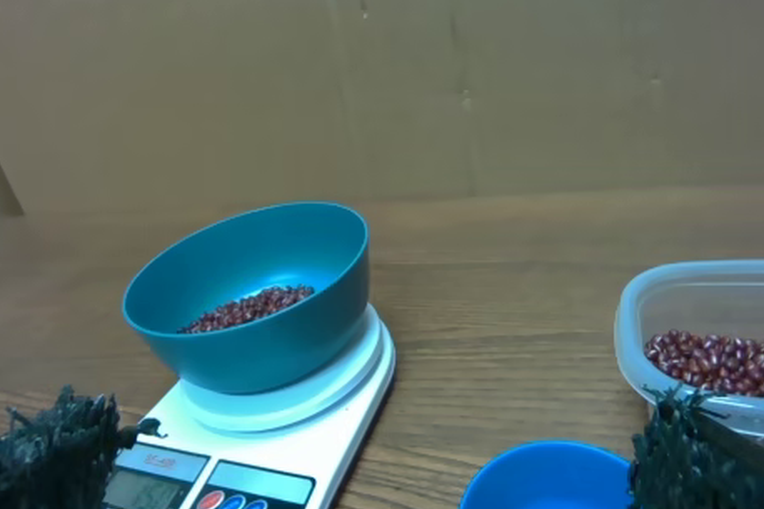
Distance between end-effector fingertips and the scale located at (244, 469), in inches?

Distance is 10.0 in.

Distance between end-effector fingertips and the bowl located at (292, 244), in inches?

Distance is 14.2 in.

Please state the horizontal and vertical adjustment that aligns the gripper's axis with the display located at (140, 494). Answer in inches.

The gripper should go 5.7 in to the left and 7.9 in down.

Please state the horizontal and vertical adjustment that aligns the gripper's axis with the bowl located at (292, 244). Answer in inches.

To center the bowl located at (292, 244) on the tool axis, the gripper moves 3.1 in to the left and 5.0 in down.

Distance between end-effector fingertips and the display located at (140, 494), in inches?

Distance is 11.4 in.

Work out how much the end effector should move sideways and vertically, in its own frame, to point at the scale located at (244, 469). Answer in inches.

The sideways and vertical offset from the gripper's axis to the scale located at (244, 469) is 3.2 in to the left and 7.3 in down.

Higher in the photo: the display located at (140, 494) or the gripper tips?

In the photo, the gripper tips appear higher than the display located at (140, 494).

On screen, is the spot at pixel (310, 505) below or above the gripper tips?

The spot at pixel (310, 505) appears below the gripper tips in the 2D image.

